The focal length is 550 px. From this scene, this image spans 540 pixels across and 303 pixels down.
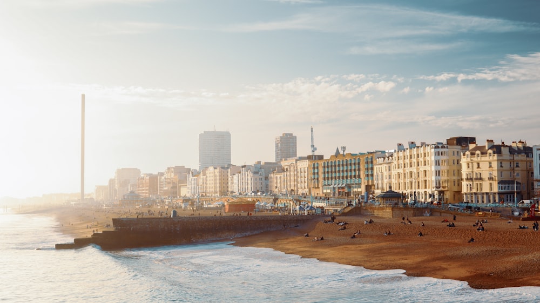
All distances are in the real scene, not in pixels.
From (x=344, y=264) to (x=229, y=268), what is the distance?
10.1 meters

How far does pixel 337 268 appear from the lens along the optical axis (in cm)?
4419

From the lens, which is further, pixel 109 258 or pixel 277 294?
pixel 109 258

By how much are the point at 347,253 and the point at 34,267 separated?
31.3 m

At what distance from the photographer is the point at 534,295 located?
2991 centimetres

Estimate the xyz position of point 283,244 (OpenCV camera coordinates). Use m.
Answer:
(1.53, 10.74, 63.38)

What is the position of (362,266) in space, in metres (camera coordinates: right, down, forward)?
(7.39, 9.19, 44.03)

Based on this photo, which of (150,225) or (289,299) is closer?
(289,299)

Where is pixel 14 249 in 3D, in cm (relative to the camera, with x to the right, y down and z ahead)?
(-3492, 1335, 7488)

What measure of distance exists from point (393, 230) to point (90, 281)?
3312 centimetres

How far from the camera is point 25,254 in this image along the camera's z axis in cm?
6694

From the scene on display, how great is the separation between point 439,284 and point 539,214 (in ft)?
132

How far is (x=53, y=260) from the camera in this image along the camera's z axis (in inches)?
2334

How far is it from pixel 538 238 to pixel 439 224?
18.9 m

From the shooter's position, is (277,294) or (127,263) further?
(127,263)

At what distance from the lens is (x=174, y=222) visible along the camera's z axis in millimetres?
73312

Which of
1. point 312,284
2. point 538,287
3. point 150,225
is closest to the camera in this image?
point 538,287

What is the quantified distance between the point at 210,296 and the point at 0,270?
28.5m

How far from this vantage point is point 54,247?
2864 inches

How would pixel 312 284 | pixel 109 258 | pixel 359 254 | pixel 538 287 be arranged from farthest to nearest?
pixel 109 258
pixel 359 254
pixel 312 284
pixel 538 287

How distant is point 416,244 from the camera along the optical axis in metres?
50.8

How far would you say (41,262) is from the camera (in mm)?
58562

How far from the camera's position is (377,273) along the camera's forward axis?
40.3 metres
